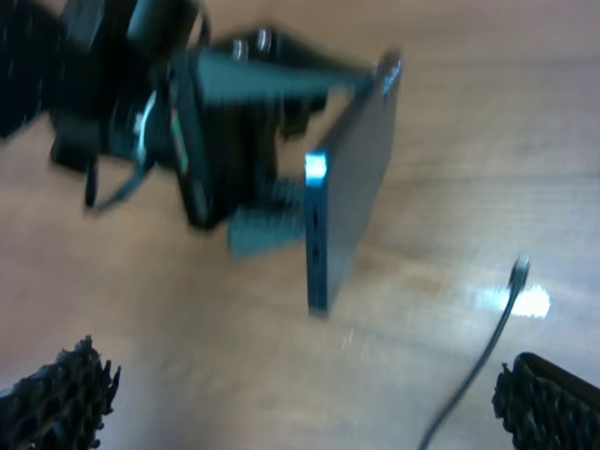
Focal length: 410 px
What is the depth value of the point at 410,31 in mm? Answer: In this image, the depth of the point at 410,31 is roughly 443 mm.
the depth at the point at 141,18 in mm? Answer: The distance from the camera to the point at 141,18 is 247 mm.
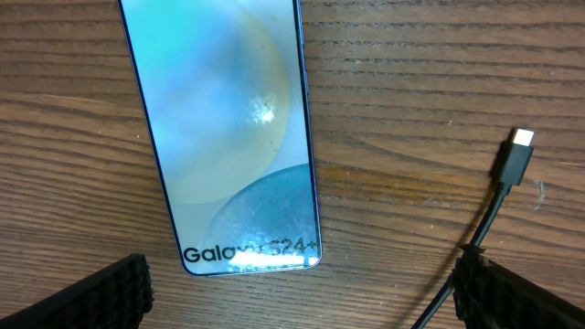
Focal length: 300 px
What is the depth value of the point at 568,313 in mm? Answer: In this image, the depth of the point at 568,313 is roughly 62 mm.
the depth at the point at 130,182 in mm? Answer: The distance from the camera to the point at 130,182 is 153 mm.
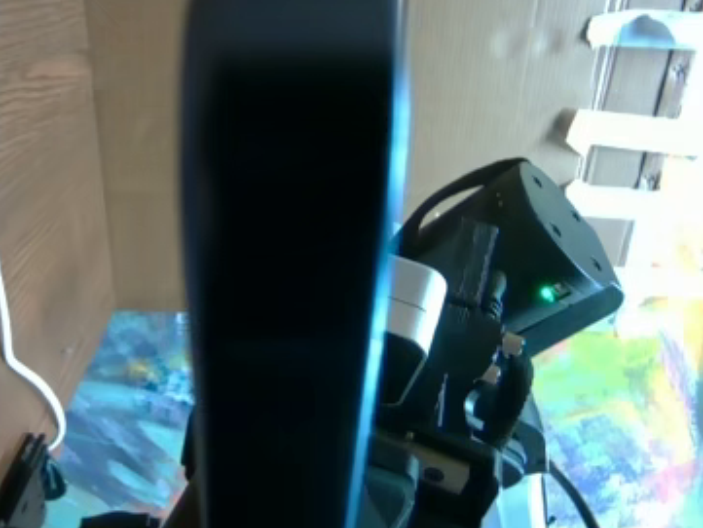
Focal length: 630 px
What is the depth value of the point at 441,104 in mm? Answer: In this image, the depth of the point at 441,104 is roughly 972 mm.
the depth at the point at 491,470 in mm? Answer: The distance from the camera to the point at 491,470 is 219 mm.
